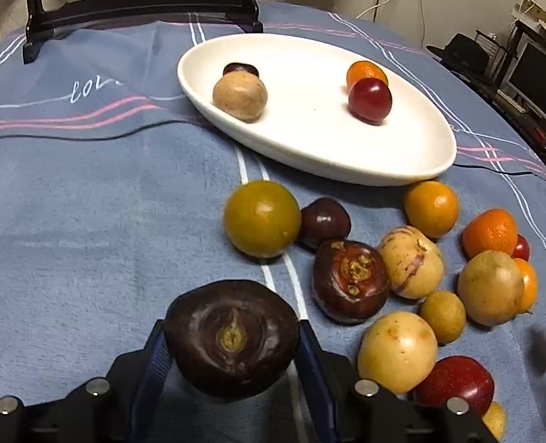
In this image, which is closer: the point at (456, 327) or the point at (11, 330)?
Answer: The point at (11, 330) is nearer.
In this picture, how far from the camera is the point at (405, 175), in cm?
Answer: 19 cm from the camera.
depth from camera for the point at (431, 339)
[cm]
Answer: 12 cm, roughly.
